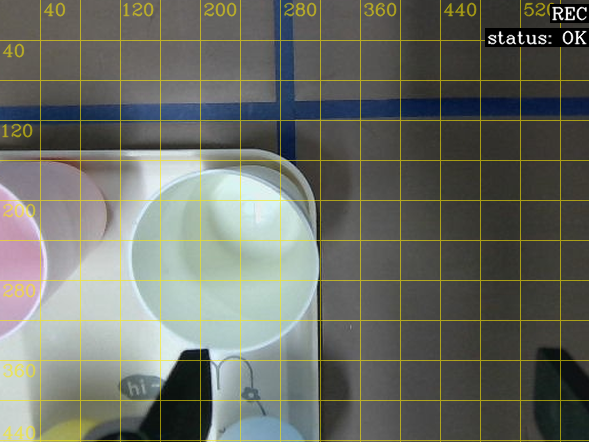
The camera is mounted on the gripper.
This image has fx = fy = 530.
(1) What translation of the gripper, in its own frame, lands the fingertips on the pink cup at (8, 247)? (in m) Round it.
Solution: The displacement from the fingertips to the pink cup at (8, 247) in the end-effector frame is 0.19 meters to the left, 0.00 meters up and 0.12 meters forward.
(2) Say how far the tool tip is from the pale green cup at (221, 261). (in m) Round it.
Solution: Distance from the fingertips to the pale green cup at (221, 261): 0.15 meters.
